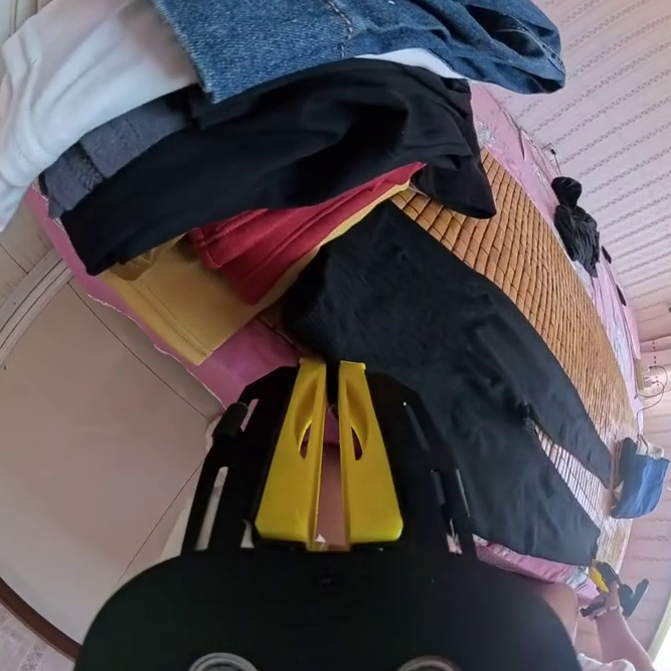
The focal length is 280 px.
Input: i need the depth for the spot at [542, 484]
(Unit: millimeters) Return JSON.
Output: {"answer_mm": 388}
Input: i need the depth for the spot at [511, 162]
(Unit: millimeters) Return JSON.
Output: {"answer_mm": 833}
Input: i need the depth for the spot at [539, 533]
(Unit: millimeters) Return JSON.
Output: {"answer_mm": 371}
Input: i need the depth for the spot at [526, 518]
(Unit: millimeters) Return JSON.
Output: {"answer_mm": 357}
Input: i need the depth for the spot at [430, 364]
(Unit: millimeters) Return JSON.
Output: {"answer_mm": 329}
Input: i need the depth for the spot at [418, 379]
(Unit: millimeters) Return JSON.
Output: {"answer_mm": 315}
